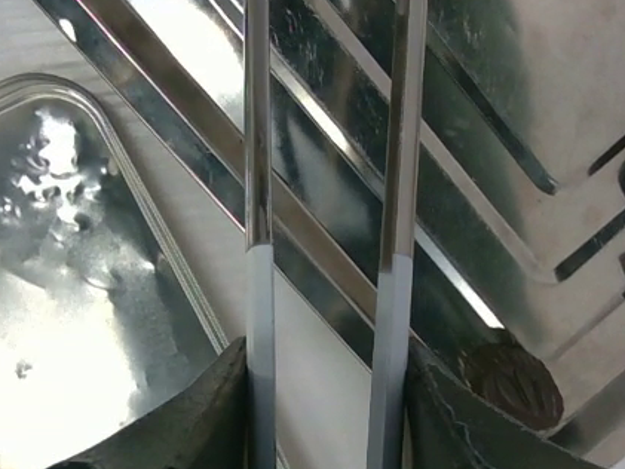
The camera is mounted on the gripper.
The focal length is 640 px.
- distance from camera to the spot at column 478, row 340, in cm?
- It's 22.2 centimetres away.
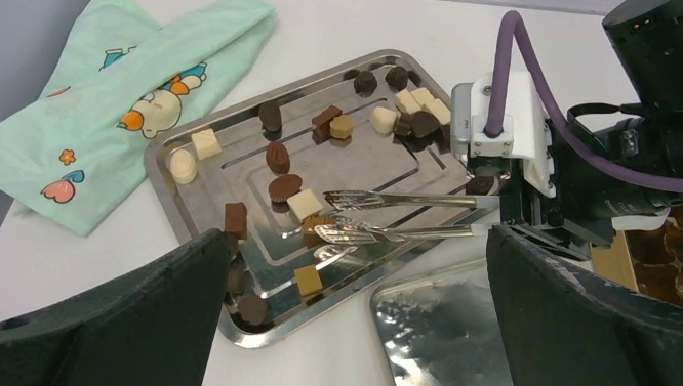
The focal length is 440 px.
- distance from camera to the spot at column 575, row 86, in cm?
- It's 57.4 centimetres away.
